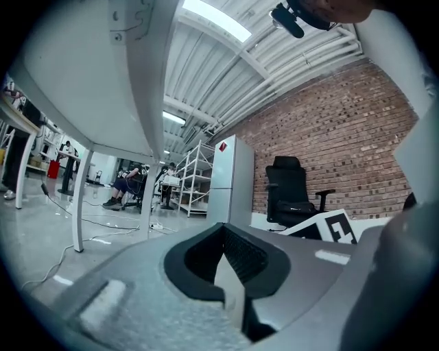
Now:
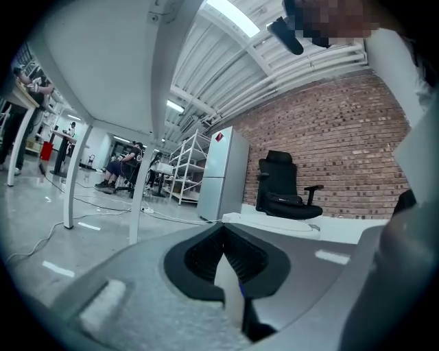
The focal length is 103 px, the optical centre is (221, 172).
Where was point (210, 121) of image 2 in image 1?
[212, 130]
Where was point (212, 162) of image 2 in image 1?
[219, 171]
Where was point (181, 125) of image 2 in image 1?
[184, 136]
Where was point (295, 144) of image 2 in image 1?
[302, 147]
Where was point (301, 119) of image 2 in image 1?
[304, 120]
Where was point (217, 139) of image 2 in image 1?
[221, 149]
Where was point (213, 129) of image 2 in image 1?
[216, 137]
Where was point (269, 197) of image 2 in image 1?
[280, 207]
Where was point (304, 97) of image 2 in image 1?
[304, 96]
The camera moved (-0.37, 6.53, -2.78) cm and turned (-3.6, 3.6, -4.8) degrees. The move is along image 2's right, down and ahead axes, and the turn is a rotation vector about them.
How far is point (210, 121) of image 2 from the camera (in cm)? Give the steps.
In image 1: (212, 130)
Lens distortion: small
Without the rotation = (212, 130) rotated by (3.6, -3.6, 4.8) degrees = (209, 121)
Disparity in x = 209 - 210 = -1 px, too small to triangulate
Depth by eye ≈ 302.6 cm
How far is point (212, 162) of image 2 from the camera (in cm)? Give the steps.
In image 1: (219, 171)
Lens distortion: small
Without the rotation = (219, 171) rotated by (3.6, -3.6, 4.8) degrees = (213, 164)
Disparity in y = 164 - 162 = 2 px, too small to triangulate
Depth by eye ≈ 163.2 cm
